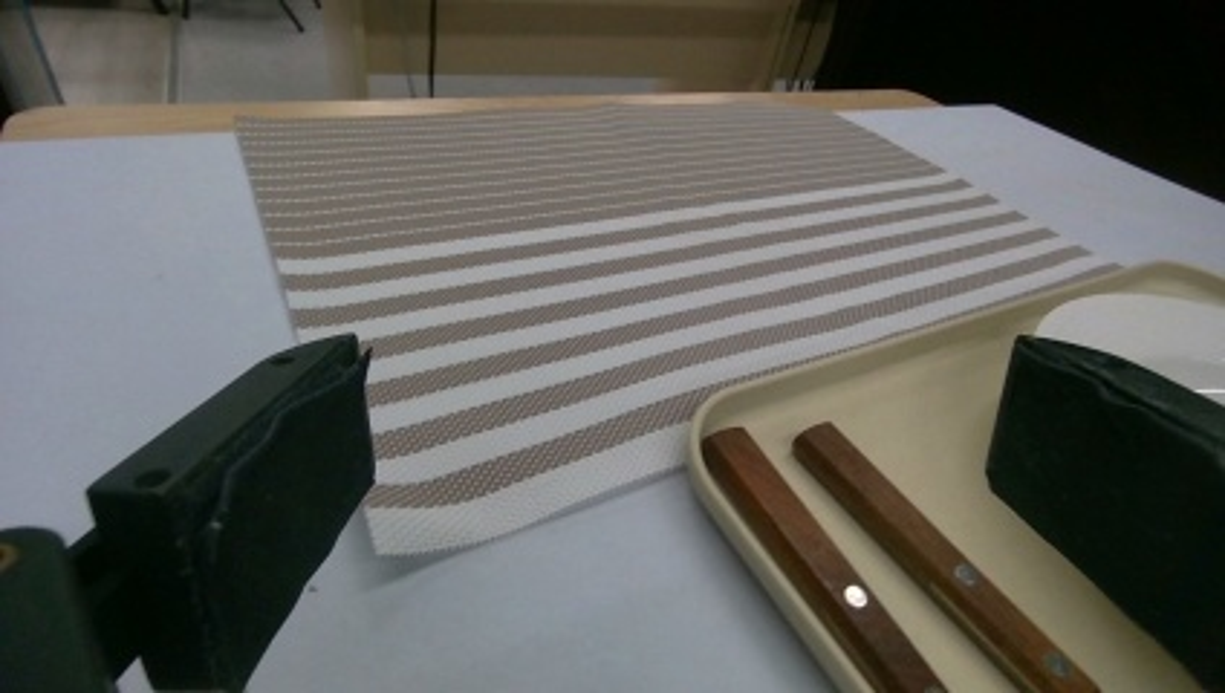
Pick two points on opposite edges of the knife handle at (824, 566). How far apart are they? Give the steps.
Real span ≈ 1.5 cm
Opposite edges: (796, 588), (840, 555)
Span in pixels = √((840 − 796)² + (588 − 555)²) = 55 px
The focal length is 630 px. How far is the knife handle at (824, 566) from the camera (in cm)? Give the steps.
Depth = focal length × real span ÷ span in pixels = 630 × 1.5 ÷ 55 = 17.2 cm
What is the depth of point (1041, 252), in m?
0.376
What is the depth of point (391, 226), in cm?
28.1
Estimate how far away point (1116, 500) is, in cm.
7.2
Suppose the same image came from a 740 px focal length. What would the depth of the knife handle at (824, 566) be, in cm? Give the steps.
Depth = focal length × real span ÷ span in pixels = 740 × 1.5 ÷ 55 = 20.2 cm
